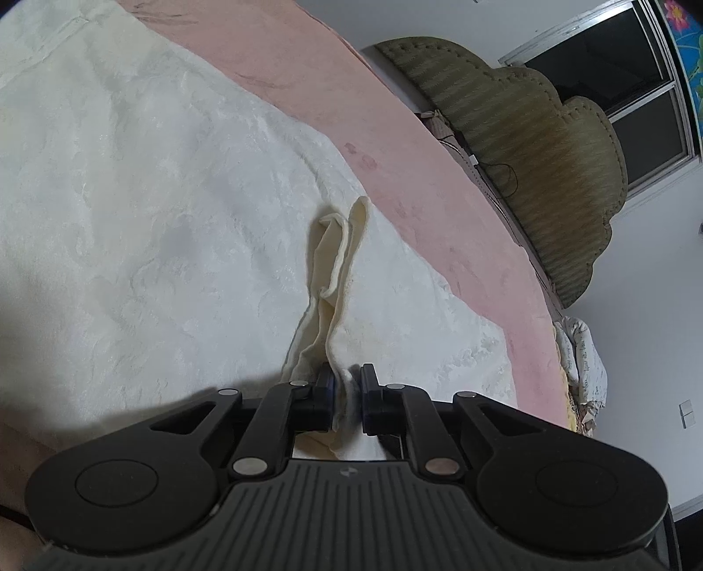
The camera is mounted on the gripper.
- point <383, 48> depth (from camera): 98.9 cm.
- depth reading for point <333, 96>: 34.3 cm.
- distance from camera to point <128, 146>: 11.0 cm.
